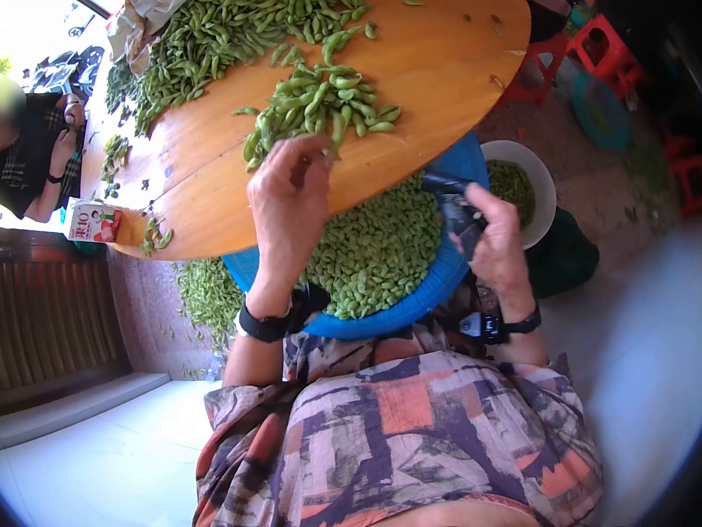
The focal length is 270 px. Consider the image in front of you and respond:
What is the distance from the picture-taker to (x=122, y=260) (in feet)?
3.94

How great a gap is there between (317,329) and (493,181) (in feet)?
2.26

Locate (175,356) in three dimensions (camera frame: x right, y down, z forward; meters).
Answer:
(-0.902, 0.507, 1.128)

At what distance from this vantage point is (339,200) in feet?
0.92

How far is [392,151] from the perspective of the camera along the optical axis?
0.27 metres

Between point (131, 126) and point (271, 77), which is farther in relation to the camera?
point (131, 126)

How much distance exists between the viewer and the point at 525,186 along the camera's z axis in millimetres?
683

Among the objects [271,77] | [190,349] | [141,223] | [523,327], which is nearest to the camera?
[523,327]

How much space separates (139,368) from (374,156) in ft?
5.78

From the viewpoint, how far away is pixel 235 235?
31.3 centimetres

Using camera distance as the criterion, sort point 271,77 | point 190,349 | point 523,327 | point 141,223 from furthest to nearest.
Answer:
point 190,349, point 141,223, point 271,77, point 523,327

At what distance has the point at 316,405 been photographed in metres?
0.25

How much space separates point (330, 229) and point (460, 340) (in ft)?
0.84

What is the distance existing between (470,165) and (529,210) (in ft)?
1.76

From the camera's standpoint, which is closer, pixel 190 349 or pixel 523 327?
pixel 523 327

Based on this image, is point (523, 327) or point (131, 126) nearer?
point (523, 327)

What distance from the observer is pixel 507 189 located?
0.70 meters

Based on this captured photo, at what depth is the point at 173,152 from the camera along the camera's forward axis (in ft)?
1.03

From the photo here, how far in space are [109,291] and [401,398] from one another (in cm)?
175.6

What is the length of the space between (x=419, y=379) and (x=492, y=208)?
18.8cm

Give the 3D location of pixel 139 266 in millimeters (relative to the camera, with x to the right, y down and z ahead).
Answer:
(-1178, 33, 1165)

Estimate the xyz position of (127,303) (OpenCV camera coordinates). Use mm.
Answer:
(-1314, 263, 1178)

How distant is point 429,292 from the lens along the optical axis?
13.61 inches
